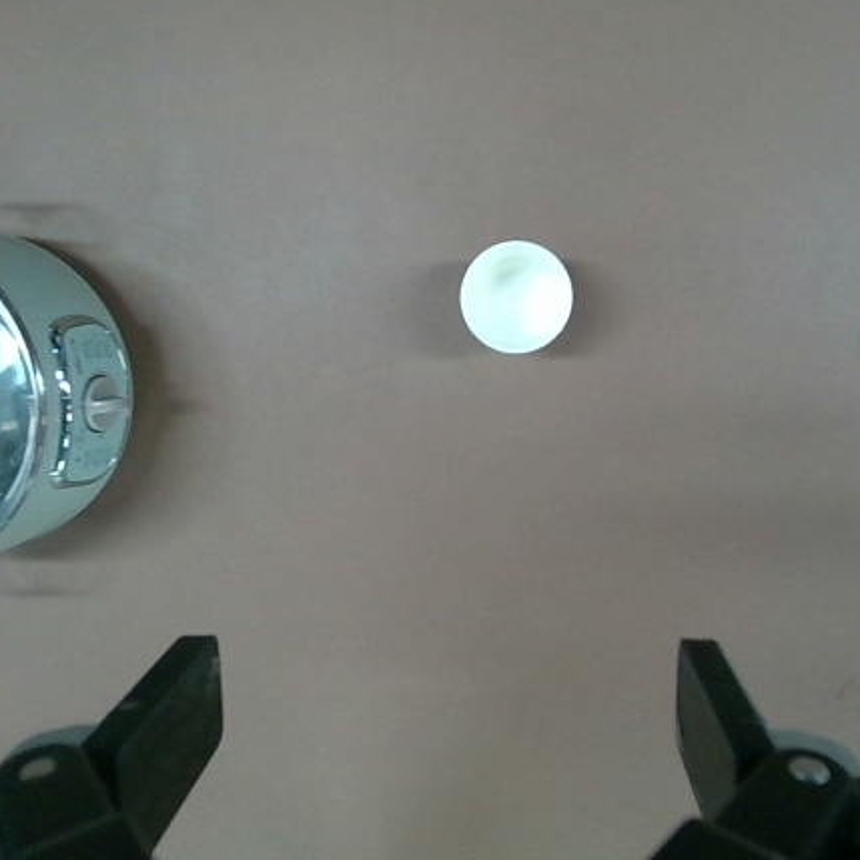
[request] pointing at the cup located at (516, 295): required horizontal and vertical move
(A) 0.9 inches left, 3.7 inches down (B) 0.9 inches right, 3.7 inches down (C) 0.9 inches right, 3.7 inches up (D) 0.9 inches left, 3.7 inches up
[reply] (C)
[request] Project the fingertip-to-cup located at (516, 295) vector onto the approach axis: how long is it?
(A) 16.3 inches (B) 29.0 inches
[reply] (A)
